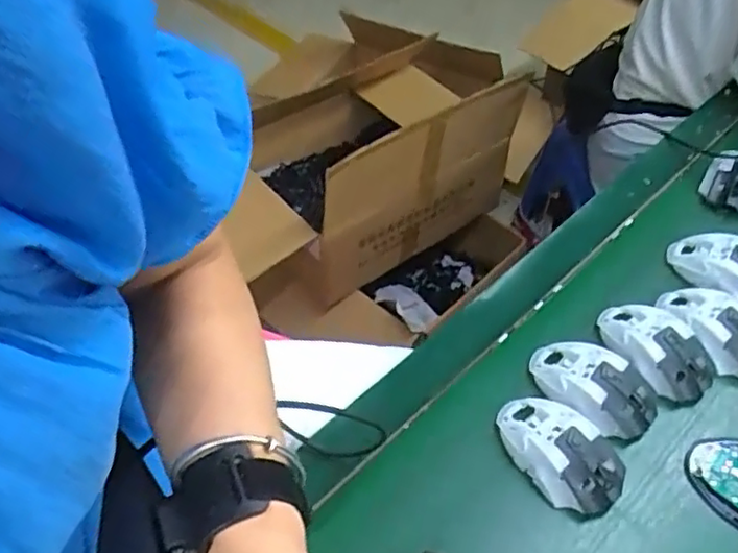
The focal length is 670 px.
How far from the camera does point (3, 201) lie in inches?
7.48

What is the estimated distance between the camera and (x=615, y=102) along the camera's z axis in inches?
43.68

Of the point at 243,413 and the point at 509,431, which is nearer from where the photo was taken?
the point at 243,413

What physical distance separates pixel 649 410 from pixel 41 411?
499mm

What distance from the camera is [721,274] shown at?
2.213 ft

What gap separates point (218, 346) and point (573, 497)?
0.342 m

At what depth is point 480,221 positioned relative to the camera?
1.543 m

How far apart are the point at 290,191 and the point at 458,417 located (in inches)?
36.22

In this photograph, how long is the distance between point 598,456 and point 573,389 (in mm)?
66

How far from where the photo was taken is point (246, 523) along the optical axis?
0.947 ft

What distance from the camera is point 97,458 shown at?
273mm

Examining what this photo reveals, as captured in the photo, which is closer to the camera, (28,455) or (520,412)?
(28,455)

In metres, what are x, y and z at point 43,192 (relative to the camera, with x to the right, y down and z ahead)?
(-0.093, -0.024, 0.193)

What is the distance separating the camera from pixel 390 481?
59.4 centimetres

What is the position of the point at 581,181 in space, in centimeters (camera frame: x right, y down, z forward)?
(45.3, -20.3, 140.2)

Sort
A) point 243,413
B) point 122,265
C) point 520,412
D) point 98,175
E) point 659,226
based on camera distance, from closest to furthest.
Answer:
point 98,175, point 122,265, point 243,413, point 520,412, point 659,226

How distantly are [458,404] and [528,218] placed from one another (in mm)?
1018

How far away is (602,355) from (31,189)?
20.38 inches

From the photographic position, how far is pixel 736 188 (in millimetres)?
752

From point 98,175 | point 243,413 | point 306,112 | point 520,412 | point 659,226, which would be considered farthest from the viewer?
point 306,112

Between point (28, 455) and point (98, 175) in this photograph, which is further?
point (28, 455)

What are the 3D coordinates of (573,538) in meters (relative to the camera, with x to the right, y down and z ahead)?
(0.163, 0.209, 0.525)

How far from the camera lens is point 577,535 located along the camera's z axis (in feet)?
1.726
